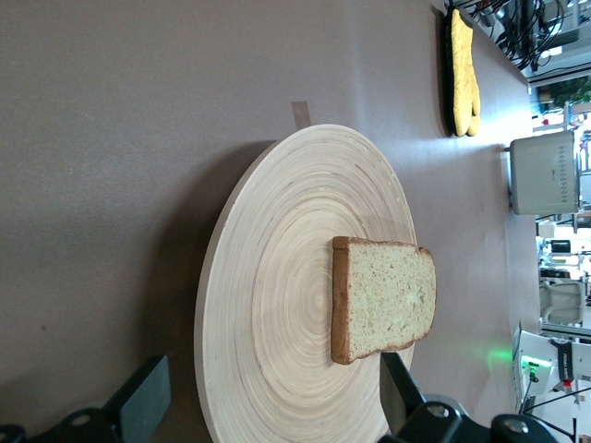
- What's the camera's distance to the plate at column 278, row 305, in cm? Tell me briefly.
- Roughly 27.8 centimetres.
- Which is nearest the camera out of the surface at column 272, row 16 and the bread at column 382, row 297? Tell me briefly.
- The surface at column 272, row 16 is in front.
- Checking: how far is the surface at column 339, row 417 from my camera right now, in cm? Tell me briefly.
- Looks like 32.3 centimetres.
